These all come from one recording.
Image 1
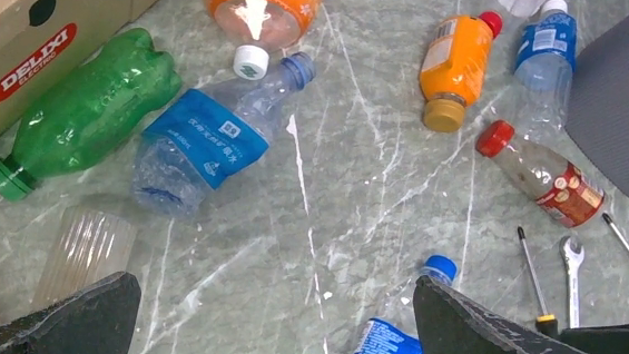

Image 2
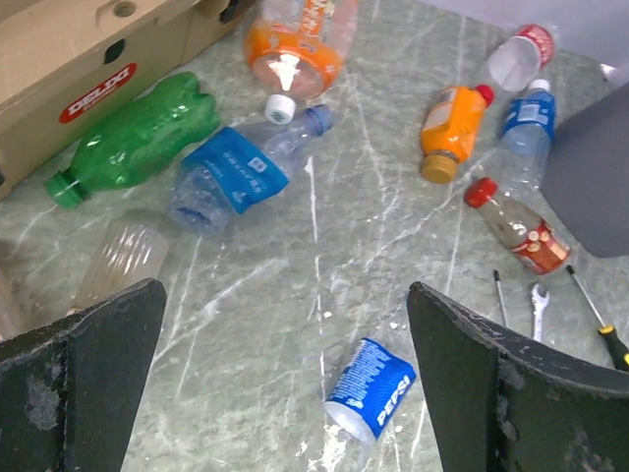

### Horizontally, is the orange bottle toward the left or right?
Right.

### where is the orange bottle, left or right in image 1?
Right.

